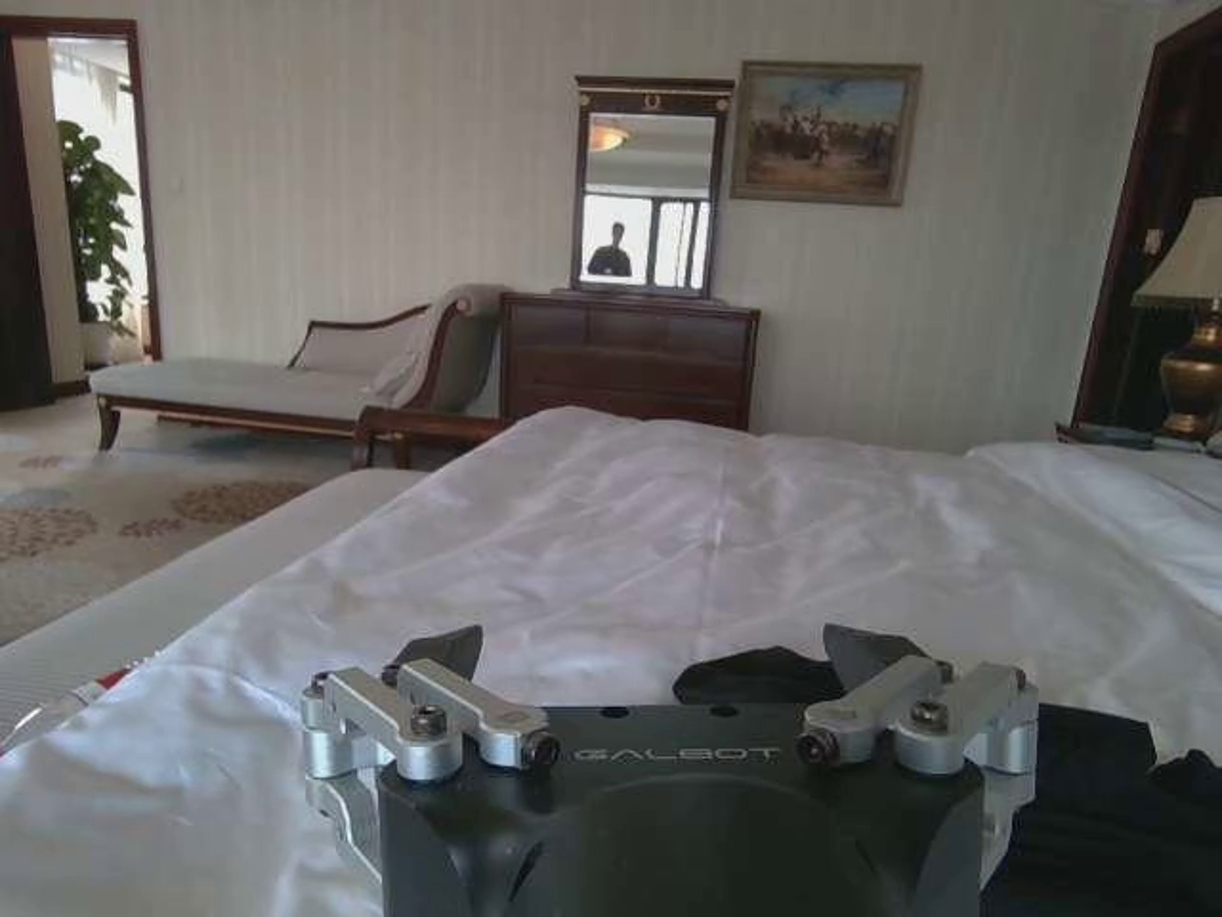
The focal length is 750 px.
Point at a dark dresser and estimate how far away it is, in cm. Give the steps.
Location: (629, 356)
Opposite edges: (504, 355), (754, 364)
Size in pixels = √((754 − 504)² + (364 − 355)²) = 250 px
Real size ≈ 112.7 cm
Distance = focal length × real size / size in pixels = 750 × 112.7 / 250 = 338.1 cm
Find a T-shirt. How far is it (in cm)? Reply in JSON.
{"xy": [1108, 805], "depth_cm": 51.3}
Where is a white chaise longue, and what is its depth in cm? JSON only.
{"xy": [289, 373], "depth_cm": 379.3}
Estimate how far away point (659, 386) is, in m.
3.370
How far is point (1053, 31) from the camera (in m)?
3.267
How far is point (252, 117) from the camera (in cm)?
382.8
